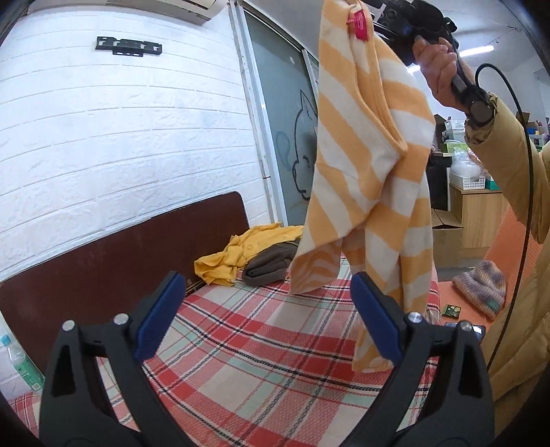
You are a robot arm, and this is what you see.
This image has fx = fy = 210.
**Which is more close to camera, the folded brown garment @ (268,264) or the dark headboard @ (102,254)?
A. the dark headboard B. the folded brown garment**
A

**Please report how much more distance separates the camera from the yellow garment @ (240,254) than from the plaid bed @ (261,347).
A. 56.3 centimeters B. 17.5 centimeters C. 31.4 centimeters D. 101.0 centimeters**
C

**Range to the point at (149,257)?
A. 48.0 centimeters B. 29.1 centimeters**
A

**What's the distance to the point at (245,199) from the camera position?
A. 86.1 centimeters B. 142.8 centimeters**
A

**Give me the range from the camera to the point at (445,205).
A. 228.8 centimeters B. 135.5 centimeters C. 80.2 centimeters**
B

